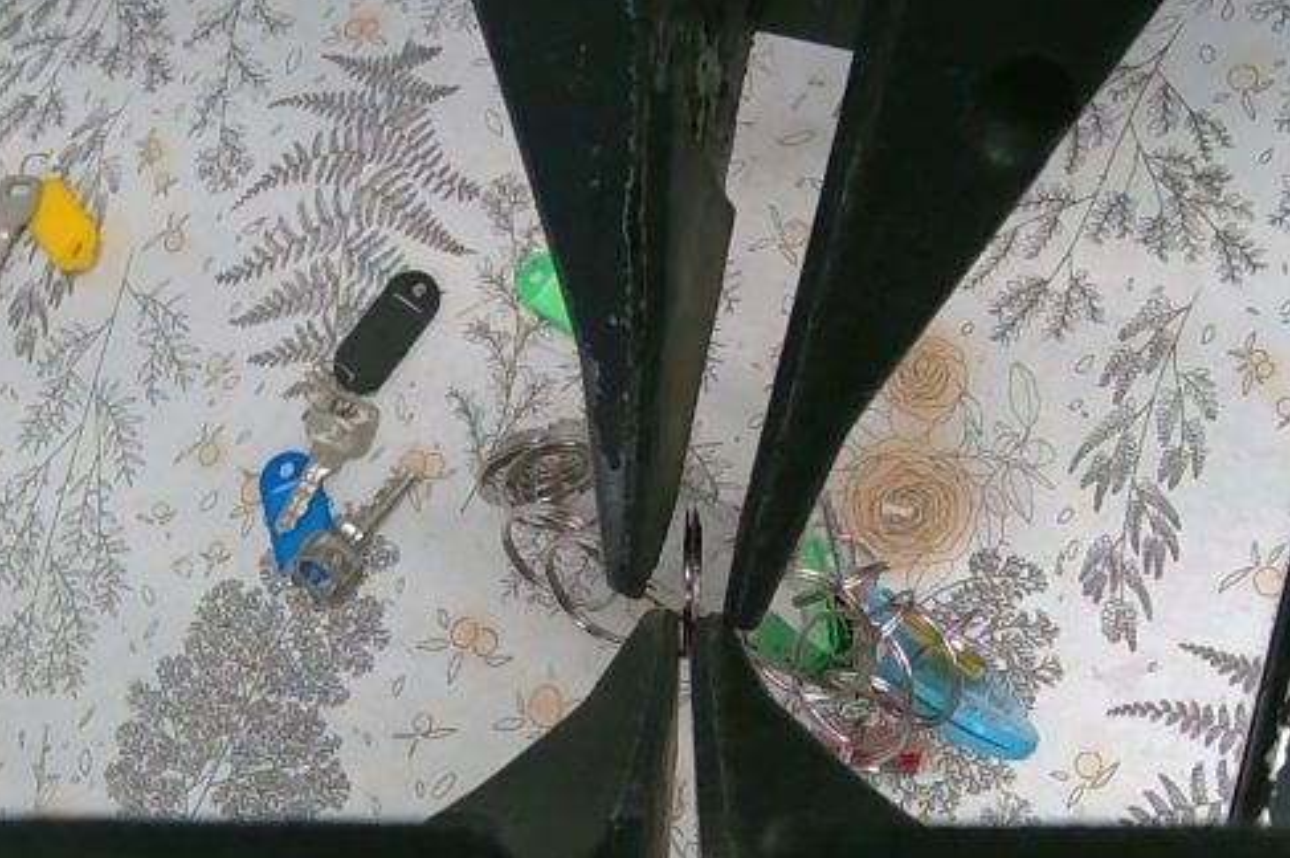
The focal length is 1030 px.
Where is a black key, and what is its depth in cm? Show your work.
Position in the image: (385, 334)
Endpoints: (344, 387), (429, 276)
Apparent size = √((429 - 344)² + (387 - 276)²) = 140 px
Actual size ≈ 4.9 cm
Distance = focal length × actual size / apparent size = 1030 × 4.9 / 140 = 36.0 cm
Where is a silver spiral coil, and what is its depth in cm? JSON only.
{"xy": [546, 517], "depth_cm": 33.1}
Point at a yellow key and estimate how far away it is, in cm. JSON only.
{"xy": [56, 229], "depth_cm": 39.0}
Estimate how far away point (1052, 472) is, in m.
0.30
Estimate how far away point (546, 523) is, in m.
0.33
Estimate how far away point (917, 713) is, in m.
0.29
